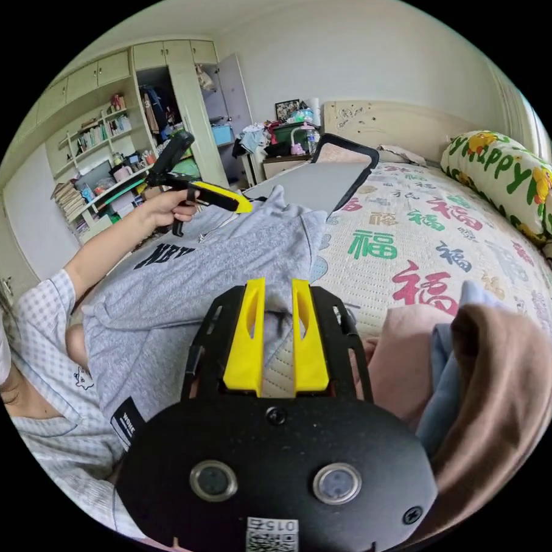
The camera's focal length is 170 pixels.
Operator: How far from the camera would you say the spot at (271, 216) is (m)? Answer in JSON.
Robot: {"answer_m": 0.459}
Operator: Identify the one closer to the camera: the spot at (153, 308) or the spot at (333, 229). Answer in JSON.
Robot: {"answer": "spot at (153, 308)"}
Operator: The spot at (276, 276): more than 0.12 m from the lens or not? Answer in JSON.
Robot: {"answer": true}
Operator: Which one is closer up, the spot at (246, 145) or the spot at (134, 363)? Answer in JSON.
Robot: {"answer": "spot at (134, 363)"}
